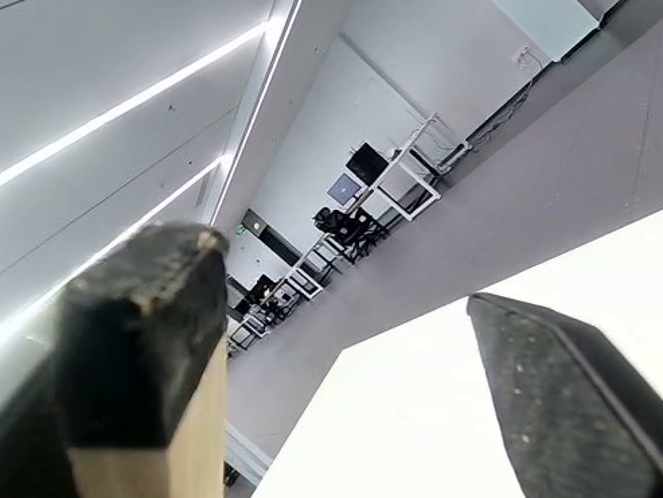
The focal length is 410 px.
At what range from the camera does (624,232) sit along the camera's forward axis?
38.5cm

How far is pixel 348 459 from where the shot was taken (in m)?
0.48

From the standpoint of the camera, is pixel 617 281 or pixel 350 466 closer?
pixel 617 281

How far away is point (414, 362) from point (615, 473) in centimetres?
49.6

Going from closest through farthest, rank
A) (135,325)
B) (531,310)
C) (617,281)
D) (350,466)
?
(135,325) < (531,310) < (617,281) < (350,466)

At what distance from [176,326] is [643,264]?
388 mm

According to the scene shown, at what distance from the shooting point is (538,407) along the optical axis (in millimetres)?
70

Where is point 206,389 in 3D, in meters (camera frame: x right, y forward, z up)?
(-0.020, 0.064, -0.023)

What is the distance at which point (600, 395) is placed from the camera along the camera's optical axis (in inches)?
2.22

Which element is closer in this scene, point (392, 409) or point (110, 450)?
point (110, 450)

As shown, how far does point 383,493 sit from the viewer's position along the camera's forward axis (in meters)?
0.38

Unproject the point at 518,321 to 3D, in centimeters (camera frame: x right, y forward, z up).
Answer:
(3.4, 7.5, -1.3)

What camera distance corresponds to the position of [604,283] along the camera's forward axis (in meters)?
0.35

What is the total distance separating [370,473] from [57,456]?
433 millimetres

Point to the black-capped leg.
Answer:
(143, 386)

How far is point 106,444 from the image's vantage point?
0.05 m

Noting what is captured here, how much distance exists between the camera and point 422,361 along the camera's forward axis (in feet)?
1.69
